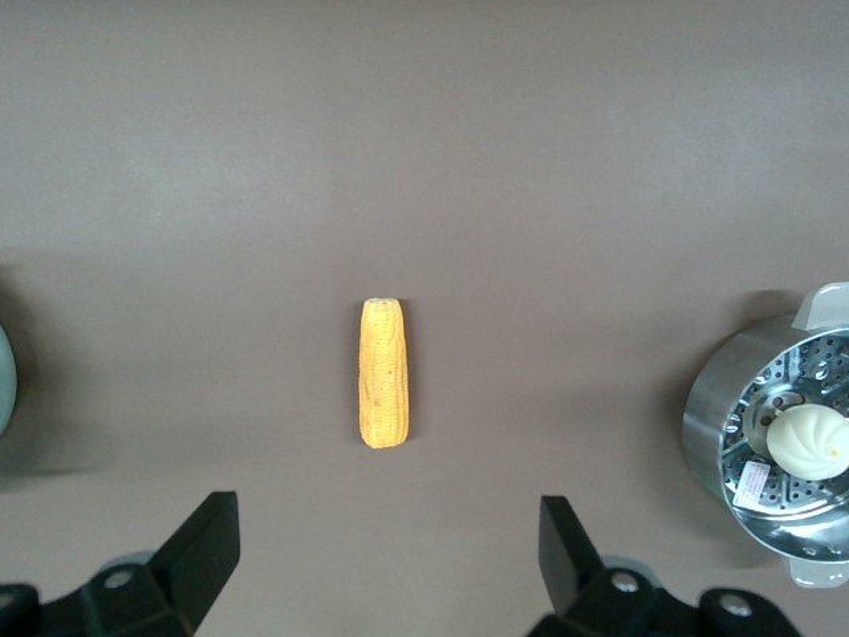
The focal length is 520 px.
the corn distance to camera - 51.2 centimeters
fingertip-to-corn lateral offset - left: 2.8 centimeters
